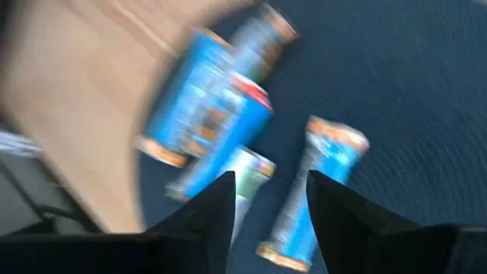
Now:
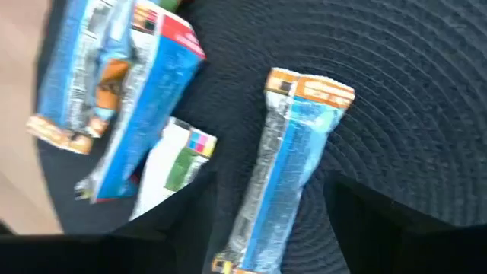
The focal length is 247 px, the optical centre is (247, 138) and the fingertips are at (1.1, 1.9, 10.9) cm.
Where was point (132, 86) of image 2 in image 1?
[228, 127]
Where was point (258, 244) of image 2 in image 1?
[296, 236]
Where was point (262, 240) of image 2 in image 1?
[300, 233]
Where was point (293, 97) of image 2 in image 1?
[324, 137]
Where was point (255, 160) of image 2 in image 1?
[295, 175]
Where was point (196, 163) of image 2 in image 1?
[262, 180]
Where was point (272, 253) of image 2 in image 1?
[305, 242]
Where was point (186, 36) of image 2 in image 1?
[265, 100]
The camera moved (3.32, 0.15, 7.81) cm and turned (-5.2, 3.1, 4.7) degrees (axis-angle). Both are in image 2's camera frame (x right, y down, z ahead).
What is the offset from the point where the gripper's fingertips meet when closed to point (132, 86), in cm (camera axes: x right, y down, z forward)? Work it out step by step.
Same point in image 1: (228, 127)
Lens distortion: small
Corrected for the turn = (228, 127) rotated by (5.2, -3.1, -4.7) degrees = (213, 106)
Shift in x = 213 − 132 = 81 px
Pixels from centre = 213 − 247 = -34 px
Depth = (focal length × move right − pixels from centre × move ahead) ÷ shift = (247 × 3.32 − (-34) × 7.81) ÷ 81 = (820.04 − (-265.54)) ÷ 81 = 1085.58 ÷ 81 = 13.4 cm
Right of the camera = (x − centre x) × depth ÷ focal length = (132 − 247) × 13.4 ÷ 247 = -6.2 cm
Down from the camera = (y − centre y) × depth ÷ focal length = (86 − 138) × 13.4 ÷ 247 = -2.8 cm
Offset = (right, down, depth) − fingertips = (-6.2, -2.8, 13.4) − (1.1, 1.9, 10.9) = (-7.3, -4.7, 2.5) cm
If I closed now, would that point be between the fingertips? no
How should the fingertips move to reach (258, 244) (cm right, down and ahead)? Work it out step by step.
Same point in image 1: (296, 236)
Lens distortion: small
Corrected for the turn = (296, 236) rotated by (5.2, -3.1, -4.7) degrees = (288, 207)
Shift in y = 207 − 244 = -37 px
Pixels from centre = 207 − 138 = 69 px
Depth = (focal length × move down − pixels from centre × move ahead) ÷ shift = (247 × 0.15 − 69 × 7.81) ÷ (-37) = (37.05 − 538.89) ÷ (-37) = -501.84 ÷ (-37) = 13.6 cm
Right of the camera = (x − centre x) × depth ÷ focal length = (258 − 247) × 13.6 ÷ 247 = 0.6 cm
Down from the camera = (y − centre y) × depth ÷ focal length = (244 − 138) × 13.6 ÷ 247 = 5.8 cm
Offset = (right, down, depth) − fingertips = (0.6, 5.8, 13.6) − (1.1, 1.9, 10.9) = (-0.5, 3.9, 2.7) cm
If I closed now, would that point be between the fingertips? no
